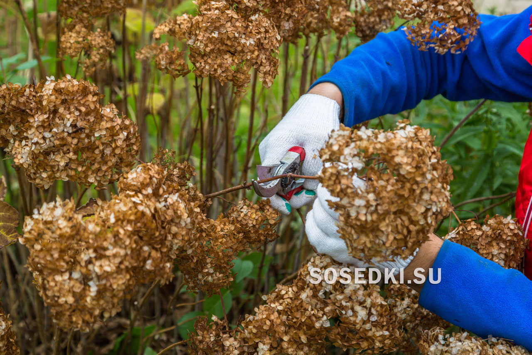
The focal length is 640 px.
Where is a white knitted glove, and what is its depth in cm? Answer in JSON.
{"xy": [304, 135], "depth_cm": 90.2}
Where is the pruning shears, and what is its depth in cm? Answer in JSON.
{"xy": [281, 169], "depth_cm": 85.2}
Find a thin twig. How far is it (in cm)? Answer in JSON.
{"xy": [259, 181], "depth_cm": 80.1}
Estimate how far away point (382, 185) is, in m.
0.655
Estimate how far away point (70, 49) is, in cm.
93.1
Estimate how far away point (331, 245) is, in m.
0.752
